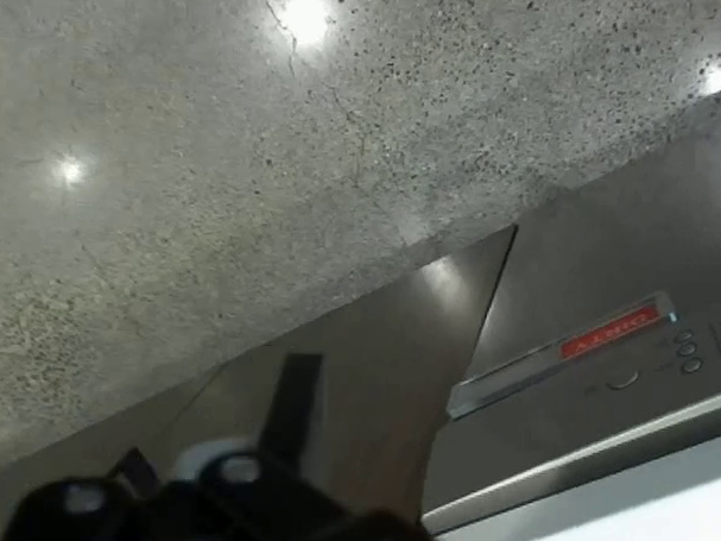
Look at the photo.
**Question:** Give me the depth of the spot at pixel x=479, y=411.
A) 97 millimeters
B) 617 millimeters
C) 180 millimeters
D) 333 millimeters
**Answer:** B) 617 millimeters

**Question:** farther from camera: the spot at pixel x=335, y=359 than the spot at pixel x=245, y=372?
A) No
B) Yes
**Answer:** A) No

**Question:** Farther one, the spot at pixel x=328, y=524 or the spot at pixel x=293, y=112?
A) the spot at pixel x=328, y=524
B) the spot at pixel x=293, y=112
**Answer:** B) the spot at pixel x=293, y=112

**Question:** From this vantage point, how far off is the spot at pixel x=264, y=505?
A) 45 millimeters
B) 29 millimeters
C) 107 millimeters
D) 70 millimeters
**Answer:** C) 107 millimeters

